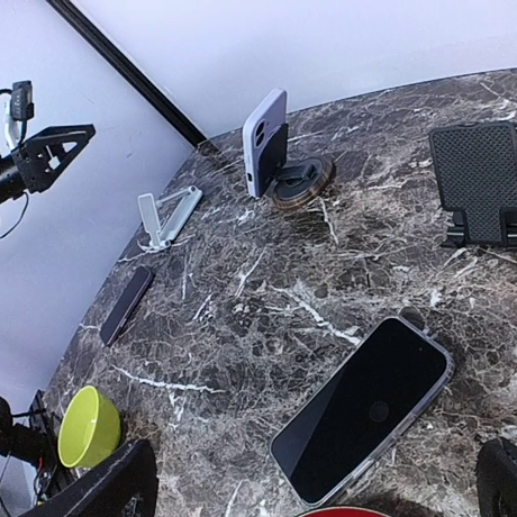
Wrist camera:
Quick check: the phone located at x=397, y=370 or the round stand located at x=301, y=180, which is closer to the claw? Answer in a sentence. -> Of the two candidates, the phone located at x=397, y=370 and the round stand, the one nearest the TCP is the phone.
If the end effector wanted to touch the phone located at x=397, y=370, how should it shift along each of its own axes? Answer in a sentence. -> Measured from the fingertips in the gripper's frame, the phone located at x=397, y=370 lies 2.2 inches right, 3.5 inches down and 5.7 inches forward.
